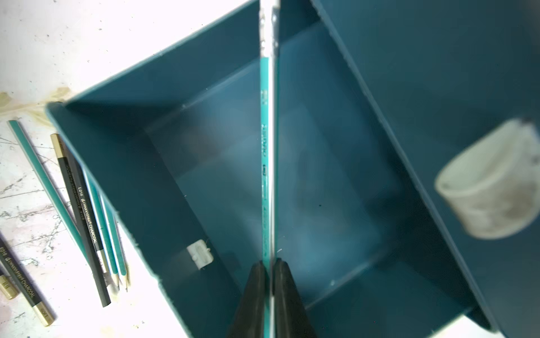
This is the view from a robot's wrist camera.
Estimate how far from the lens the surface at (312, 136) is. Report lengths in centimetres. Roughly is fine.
15 cm
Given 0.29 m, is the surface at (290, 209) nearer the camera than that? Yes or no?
yes
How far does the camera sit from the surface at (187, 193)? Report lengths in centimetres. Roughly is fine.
15 cm
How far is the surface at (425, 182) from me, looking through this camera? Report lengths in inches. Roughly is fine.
3 in
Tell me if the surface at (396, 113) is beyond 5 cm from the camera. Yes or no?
yes
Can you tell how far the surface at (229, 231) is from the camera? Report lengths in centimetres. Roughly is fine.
15 cm
